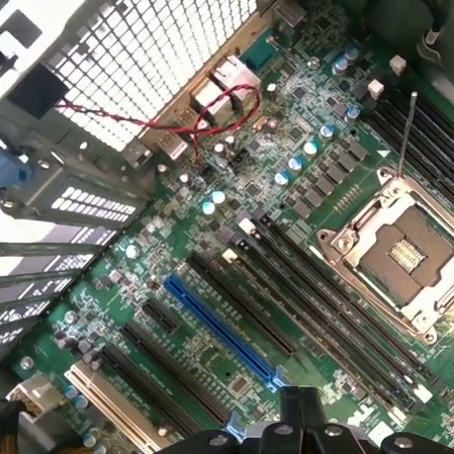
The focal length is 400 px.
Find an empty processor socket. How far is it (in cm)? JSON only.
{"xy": [411, 252], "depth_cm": 25.7}
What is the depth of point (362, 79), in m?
0.26
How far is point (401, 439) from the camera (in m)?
0.10
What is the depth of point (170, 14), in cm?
16.8
